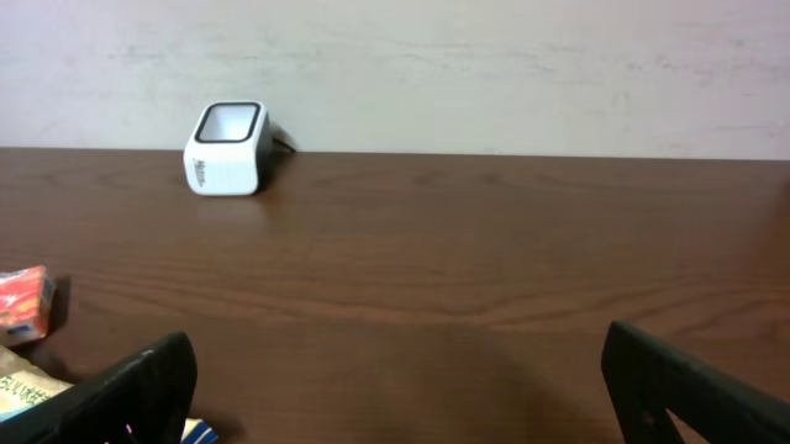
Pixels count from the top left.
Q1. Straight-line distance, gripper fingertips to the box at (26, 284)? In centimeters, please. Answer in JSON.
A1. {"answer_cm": 37.2}

